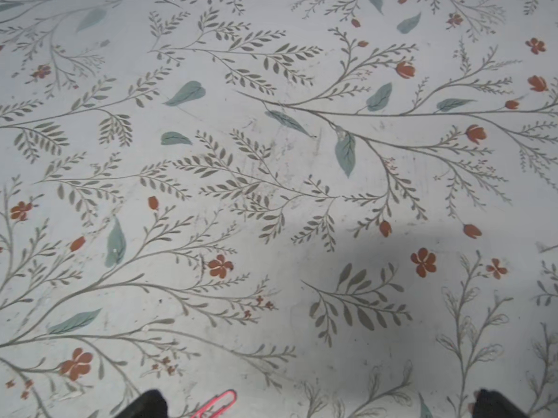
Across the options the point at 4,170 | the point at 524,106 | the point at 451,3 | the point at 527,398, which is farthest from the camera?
the point at 451,3

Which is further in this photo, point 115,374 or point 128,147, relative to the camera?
point 128,147

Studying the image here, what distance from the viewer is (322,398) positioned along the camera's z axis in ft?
0.550

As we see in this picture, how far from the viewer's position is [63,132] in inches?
10.20

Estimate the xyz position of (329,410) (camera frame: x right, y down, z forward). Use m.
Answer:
(0.028, 0.102, 0.165)

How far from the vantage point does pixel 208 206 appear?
0.731 feet

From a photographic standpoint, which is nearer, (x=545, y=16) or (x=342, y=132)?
(x=342, y=132)

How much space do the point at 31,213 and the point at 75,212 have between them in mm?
27

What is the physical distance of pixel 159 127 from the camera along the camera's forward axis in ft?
0.830

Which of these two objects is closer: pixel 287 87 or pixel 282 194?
pixel 282 194

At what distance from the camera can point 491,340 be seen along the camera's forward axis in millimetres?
168

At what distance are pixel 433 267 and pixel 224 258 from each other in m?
0.133

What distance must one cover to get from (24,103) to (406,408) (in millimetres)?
331

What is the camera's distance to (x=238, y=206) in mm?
220

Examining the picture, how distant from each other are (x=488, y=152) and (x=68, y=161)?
0.983 ft

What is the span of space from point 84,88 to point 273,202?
0.175m

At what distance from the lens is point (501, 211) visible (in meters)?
0.198

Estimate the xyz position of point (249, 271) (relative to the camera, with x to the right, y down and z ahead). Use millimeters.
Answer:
(-17, 37, 201)

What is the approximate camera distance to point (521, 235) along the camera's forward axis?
0.190 meters

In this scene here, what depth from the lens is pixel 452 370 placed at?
0.164 m

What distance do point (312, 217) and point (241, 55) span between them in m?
0.148

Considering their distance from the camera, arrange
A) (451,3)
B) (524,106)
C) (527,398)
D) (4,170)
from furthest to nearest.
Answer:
(451,3)
(4,170)
(524,106)
(527,398)

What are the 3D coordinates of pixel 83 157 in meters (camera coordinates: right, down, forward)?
(-0.134, -0.032, 0.248)
